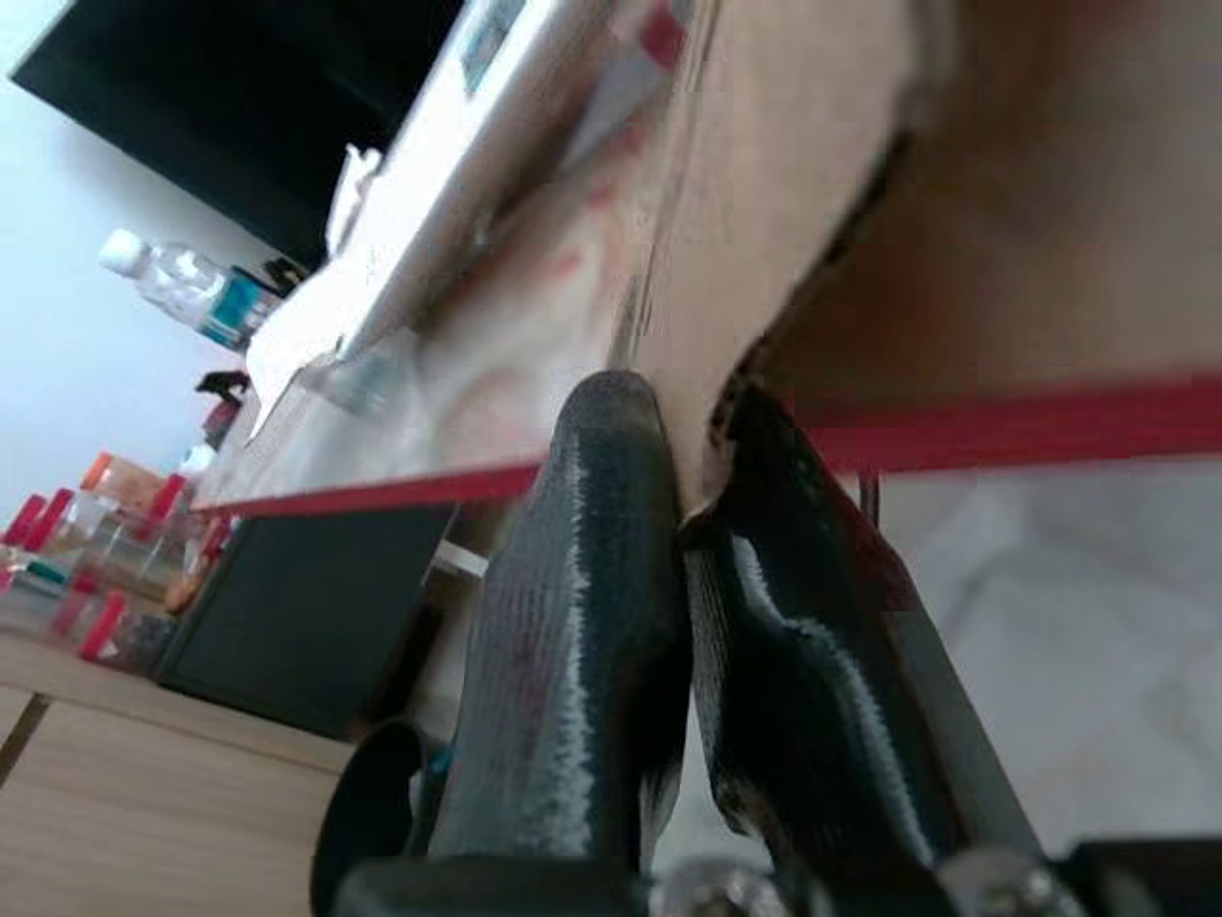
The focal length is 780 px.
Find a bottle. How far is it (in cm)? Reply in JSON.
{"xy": [222, 304], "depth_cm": 58.9}
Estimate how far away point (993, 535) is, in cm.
90.6
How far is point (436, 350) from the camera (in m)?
0.26
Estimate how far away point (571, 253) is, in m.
0.20
